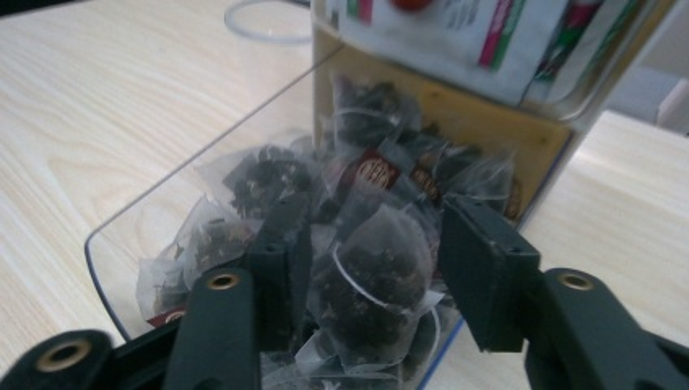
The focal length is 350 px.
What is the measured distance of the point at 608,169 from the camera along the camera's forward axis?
0.272m

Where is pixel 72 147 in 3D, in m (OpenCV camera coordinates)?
(-0.195, -0.034, 0.252)

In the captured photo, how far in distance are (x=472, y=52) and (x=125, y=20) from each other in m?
0.445

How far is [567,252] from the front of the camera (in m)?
0.214

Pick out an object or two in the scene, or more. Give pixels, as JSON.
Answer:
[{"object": "clear drawer wall", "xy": [164, 202]}]

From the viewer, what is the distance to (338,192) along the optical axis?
0.153 m

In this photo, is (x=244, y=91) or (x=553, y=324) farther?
(x=244, y=91)

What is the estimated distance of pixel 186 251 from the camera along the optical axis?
142mm

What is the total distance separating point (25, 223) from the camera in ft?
0.671

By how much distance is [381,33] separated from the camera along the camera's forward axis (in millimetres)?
134

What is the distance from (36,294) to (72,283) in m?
0.015

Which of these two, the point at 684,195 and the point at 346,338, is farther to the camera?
the point at 684,195

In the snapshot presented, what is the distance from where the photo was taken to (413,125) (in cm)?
17.7

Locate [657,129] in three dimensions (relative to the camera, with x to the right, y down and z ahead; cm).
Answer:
(28.4, -5.9, 31.8)

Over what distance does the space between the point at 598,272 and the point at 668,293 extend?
3.7 cm

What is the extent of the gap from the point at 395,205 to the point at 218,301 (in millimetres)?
101

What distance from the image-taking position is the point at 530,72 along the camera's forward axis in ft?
0.363

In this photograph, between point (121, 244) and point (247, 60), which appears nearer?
point (121, 244)
